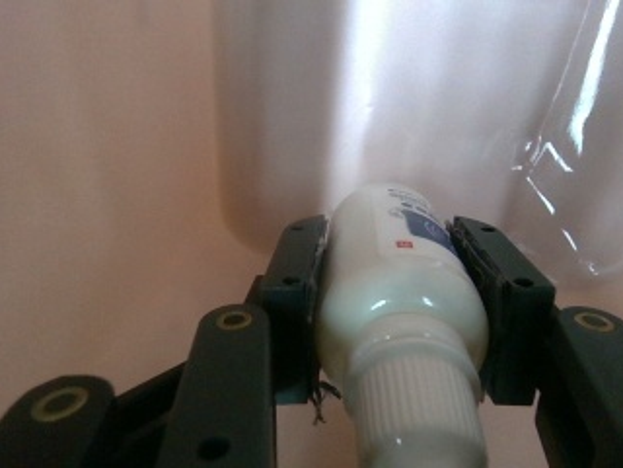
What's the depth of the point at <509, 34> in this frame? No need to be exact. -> I'd say 4 inches.
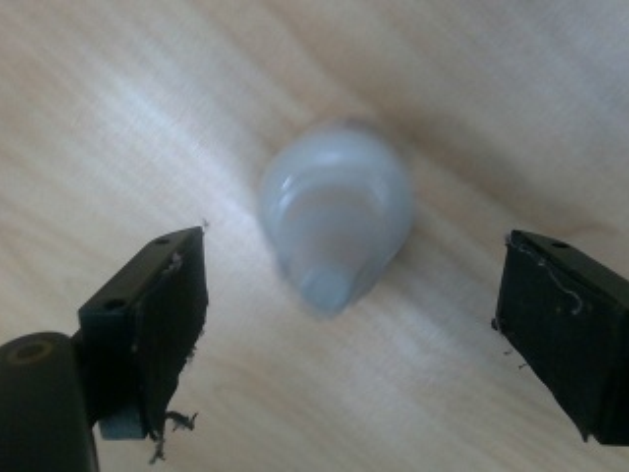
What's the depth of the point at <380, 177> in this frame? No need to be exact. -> I'd say 5 inches.
